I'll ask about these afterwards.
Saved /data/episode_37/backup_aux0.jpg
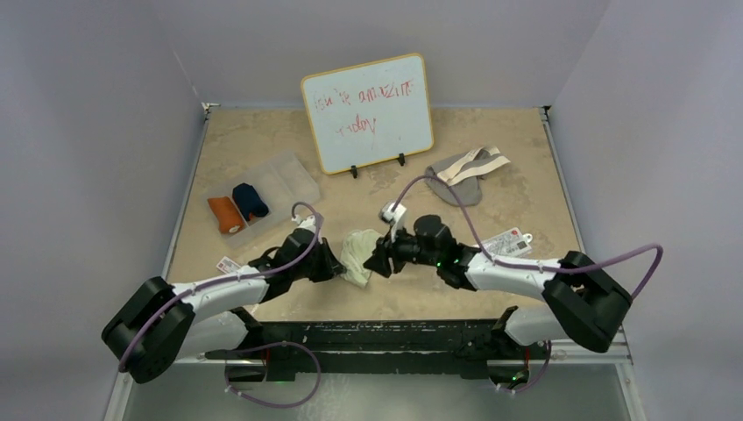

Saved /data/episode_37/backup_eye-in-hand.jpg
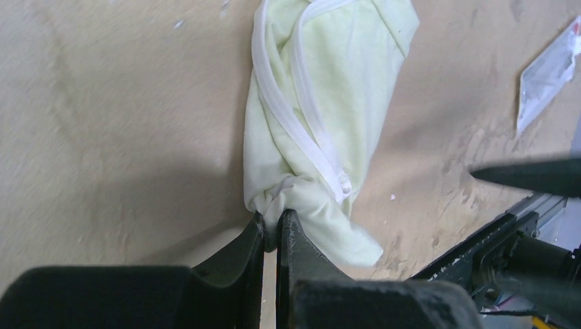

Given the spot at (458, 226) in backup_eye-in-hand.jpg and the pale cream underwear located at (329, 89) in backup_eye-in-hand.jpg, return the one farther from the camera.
spot at (458, 226) in backup_eye-in-hand.jpg
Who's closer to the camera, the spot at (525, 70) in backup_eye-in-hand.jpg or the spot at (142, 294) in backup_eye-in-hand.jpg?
spot at (142, 294) in backup_eye-in-hand.jpg
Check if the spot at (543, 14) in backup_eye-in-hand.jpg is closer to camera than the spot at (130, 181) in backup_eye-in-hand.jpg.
No
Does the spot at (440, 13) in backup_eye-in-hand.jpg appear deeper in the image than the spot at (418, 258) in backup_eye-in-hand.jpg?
No
